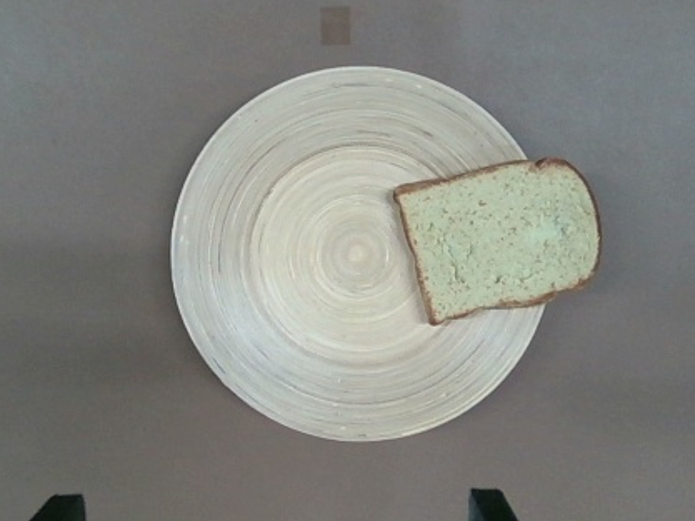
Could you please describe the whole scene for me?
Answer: A pale round plate with a ringed pattern sits on a plain greyish-brown surface, seen from above. A slice of bread with a brown crust lies on the right side of the plate, hanging partly over the rim. Two dark gripper tips show at the bottom edge, and a small brownish rectangle is visible near the top.
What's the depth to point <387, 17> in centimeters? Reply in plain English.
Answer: From the viewpoint of this photo, point <387, 17> is 52.2 cm away.
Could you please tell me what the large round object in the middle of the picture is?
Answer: It is a round, pale plate with a pattern of concentric rings.
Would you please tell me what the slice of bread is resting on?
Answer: A round plate.
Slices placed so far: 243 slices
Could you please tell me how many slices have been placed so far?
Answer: 243 slices
